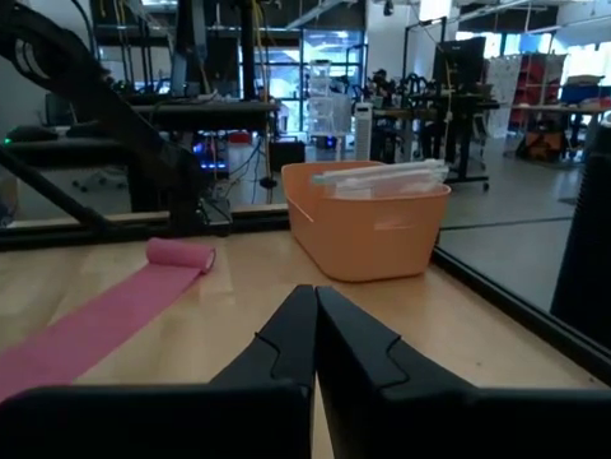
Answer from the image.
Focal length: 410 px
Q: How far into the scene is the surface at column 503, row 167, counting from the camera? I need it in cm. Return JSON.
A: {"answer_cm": 536.7}
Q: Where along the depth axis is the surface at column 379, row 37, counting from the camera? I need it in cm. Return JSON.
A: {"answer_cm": 493.4}
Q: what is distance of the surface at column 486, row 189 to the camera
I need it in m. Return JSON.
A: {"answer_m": 4.496}
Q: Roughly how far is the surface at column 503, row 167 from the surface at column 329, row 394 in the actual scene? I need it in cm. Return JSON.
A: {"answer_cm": 588.8}
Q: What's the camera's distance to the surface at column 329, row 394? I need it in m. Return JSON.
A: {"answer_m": 0.087}
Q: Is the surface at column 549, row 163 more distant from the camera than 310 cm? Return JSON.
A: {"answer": true}
